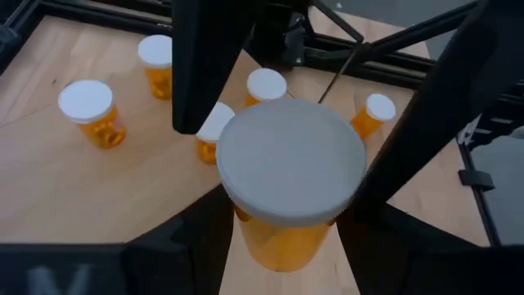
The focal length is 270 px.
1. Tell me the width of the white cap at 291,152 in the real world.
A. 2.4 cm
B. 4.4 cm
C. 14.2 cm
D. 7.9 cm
B.
